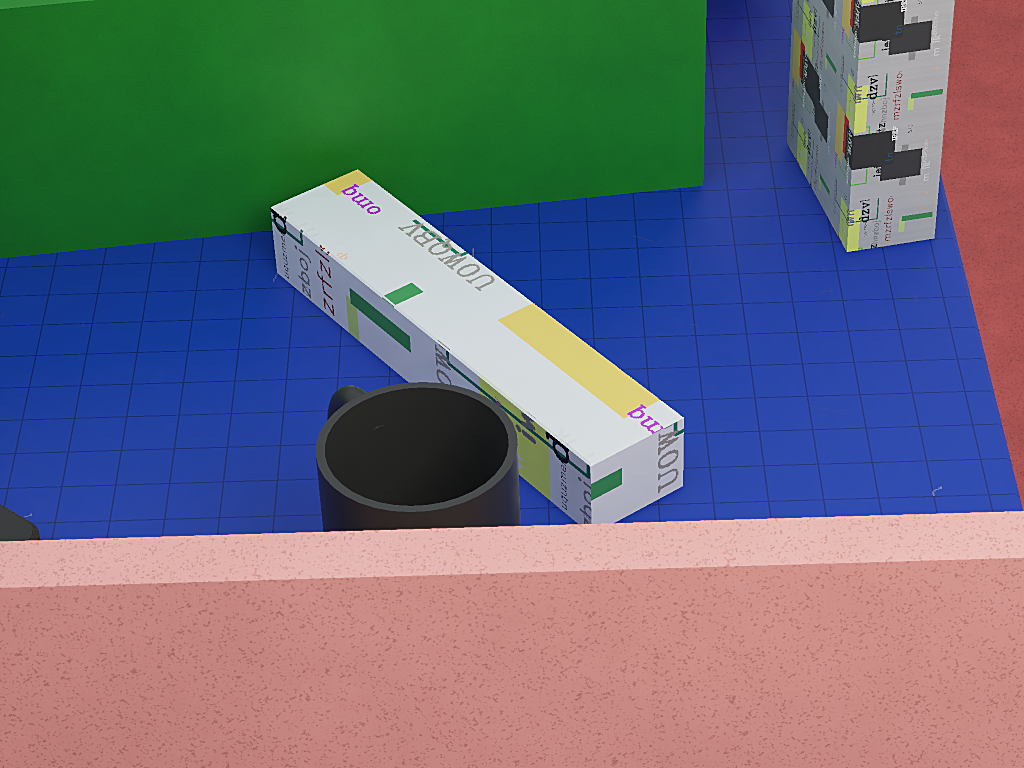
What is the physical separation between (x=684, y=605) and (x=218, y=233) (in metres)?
0.427

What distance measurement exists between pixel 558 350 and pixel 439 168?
15.2cm

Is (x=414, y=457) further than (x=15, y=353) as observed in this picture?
No

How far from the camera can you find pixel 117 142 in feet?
3.610

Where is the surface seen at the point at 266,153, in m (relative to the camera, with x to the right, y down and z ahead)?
(-0.103, -0.097, 1.114)

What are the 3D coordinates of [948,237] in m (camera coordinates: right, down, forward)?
(0.184, -0.062, 1.119)

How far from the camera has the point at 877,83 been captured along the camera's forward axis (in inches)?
41.82

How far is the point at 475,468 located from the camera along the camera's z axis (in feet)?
3.014

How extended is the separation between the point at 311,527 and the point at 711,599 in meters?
0.257

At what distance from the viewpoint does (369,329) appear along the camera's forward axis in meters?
1.062

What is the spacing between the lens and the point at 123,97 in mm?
1087

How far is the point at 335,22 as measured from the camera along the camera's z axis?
107.9 cm

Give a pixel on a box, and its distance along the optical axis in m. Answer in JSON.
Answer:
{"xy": [480, 346], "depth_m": 1.013}

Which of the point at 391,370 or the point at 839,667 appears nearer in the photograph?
the point at 839,667

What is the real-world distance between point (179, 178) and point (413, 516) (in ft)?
1.018

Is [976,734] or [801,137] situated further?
[801,137]

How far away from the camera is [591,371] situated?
0.999 metres

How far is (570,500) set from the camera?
980 millimetres
